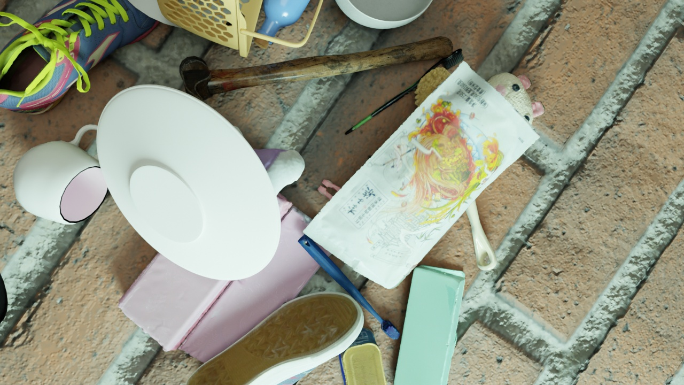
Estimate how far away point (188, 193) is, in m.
0.484
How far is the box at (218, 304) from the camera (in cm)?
60.3
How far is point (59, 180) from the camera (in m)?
0.521
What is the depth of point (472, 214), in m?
0.597
